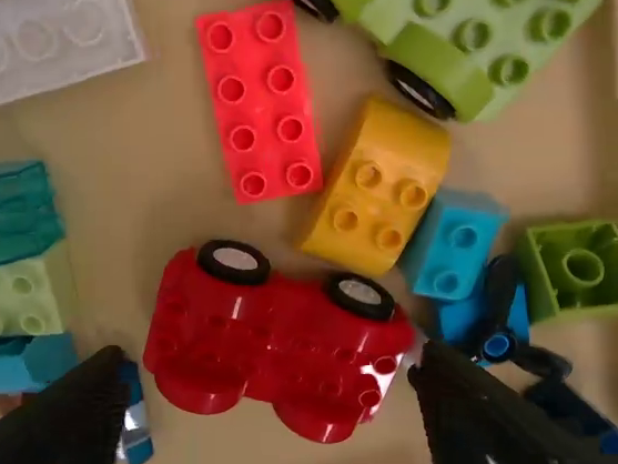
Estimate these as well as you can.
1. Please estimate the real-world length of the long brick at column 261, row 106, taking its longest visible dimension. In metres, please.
0.062
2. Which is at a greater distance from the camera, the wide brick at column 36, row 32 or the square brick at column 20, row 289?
square brick
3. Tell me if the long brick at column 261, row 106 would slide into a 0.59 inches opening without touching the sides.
No.
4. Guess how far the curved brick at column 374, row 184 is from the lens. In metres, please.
0.142
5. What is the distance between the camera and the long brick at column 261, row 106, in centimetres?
14.4
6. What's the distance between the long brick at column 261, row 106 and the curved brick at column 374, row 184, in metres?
0.045
